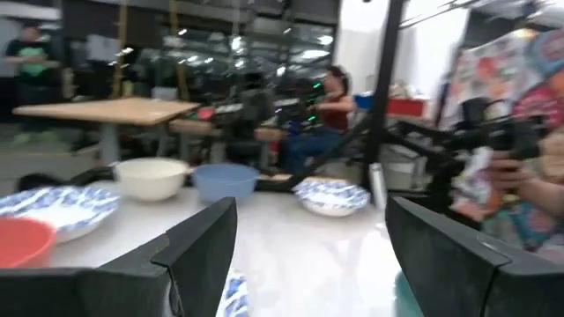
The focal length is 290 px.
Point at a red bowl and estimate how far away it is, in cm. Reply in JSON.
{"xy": [28, 236], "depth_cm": 36.3}
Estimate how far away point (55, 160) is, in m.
3.250
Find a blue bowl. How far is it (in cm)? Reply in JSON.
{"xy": [233, 184], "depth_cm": 62.8}
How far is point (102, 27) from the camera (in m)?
3.174
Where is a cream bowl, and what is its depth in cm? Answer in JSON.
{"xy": [152, 184], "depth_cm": 63.1}
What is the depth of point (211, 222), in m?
0.082
